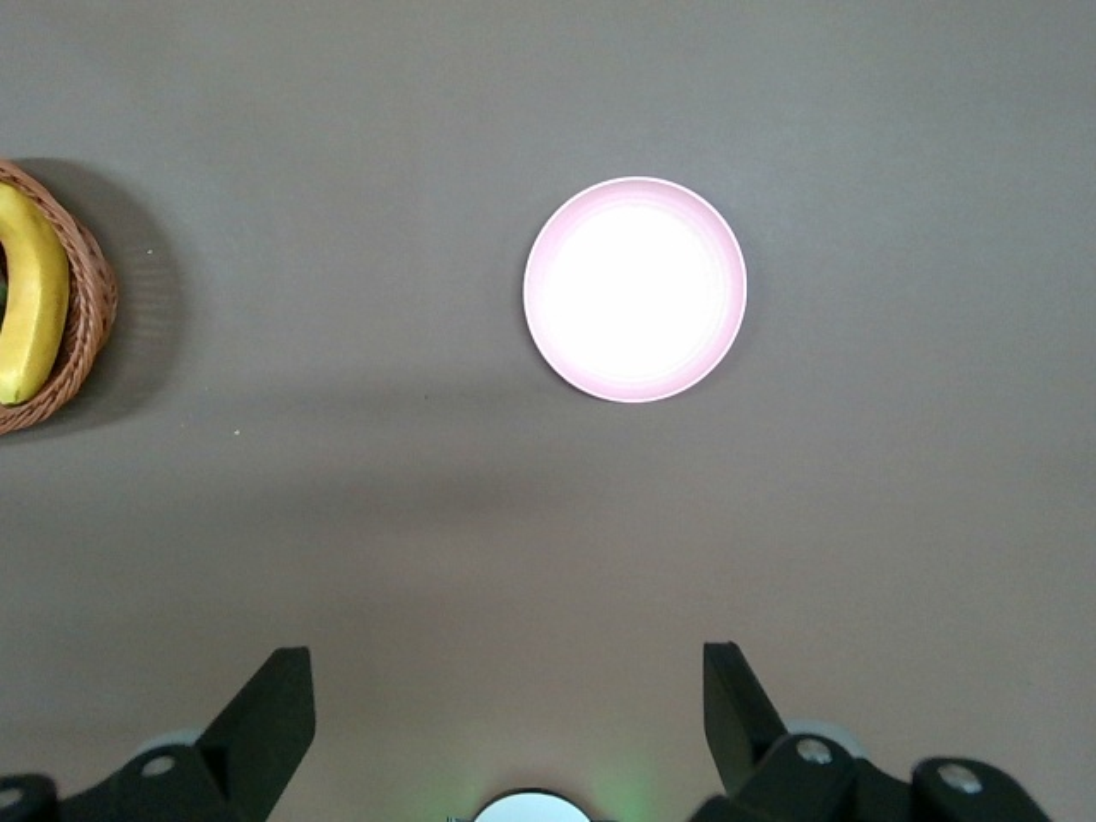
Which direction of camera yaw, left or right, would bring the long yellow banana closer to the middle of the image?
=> left
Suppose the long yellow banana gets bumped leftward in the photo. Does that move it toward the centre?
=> no
